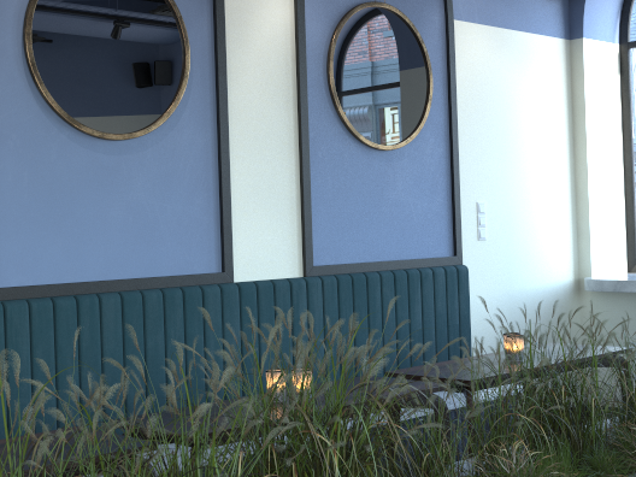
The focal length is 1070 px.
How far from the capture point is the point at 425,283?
6267mm

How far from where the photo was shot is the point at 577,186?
7.46m

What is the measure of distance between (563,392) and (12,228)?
240 centimetres

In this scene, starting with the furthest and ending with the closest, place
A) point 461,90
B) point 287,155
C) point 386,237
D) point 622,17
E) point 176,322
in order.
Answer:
1. point 622,17
2. point 461,90
3. point 386,237
4. point 287,155
5. point 176,322

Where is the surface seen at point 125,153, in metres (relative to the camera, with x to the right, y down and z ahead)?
(-0.89, -0.39, 5.00)

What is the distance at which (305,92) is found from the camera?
5719 millimetres

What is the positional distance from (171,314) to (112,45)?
1276 millimetres

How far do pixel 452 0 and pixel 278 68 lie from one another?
1503 millimetres

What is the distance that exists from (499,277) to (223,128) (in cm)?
238

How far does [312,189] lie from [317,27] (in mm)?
893

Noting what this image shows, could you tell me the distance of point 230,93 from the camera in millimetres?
5413

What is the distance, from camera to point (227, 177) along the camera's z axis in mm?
5359

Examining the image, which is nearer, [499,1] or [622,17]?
[499,1]

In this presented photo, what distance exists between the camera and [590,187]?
741 centimetres

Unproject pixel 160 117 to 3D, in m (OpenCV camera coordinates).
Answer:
(-0.74, -0.58, 5.11)

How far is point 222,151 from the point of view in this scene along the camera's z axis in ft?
17.5

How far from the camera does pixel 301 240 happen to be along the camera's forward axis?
225 inches

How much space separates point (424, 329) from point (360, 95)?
141 centimetres

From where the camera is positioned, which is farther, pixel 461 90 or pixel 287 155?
pixel 461 90

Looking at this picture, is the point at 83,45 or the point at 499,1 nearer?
the point at 83,45

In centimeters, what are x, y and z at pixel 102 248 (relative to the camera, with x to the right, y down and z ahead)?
(-97, 4, 491)

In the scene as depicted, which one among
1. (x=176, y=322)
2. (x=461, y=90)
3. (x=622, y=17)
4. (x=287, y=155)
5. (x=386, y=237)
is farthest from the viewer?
(x=622, y=17)

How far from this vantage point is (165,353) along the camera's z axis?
505 cm
